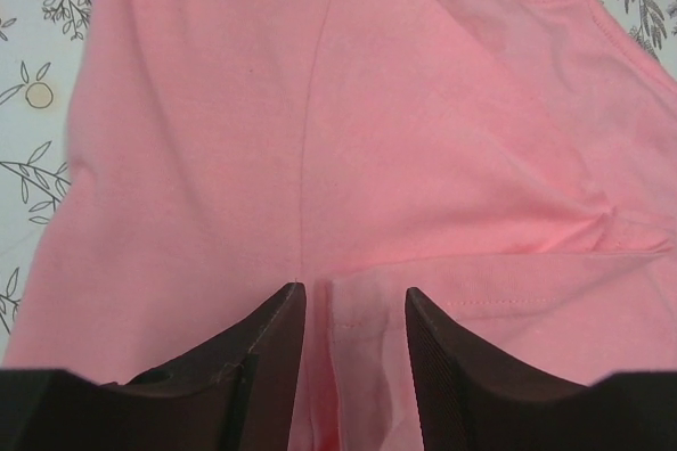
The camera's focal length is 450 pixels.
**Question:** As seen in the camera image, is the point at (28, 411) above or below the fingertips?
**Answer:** Below

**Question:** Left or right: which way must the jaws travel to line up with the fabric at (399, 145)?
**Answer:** Right

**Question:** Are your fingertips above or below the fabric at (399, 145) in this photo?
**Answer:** Below

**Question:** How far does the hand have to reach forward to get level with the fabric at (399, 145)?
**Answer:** 2.4 inches

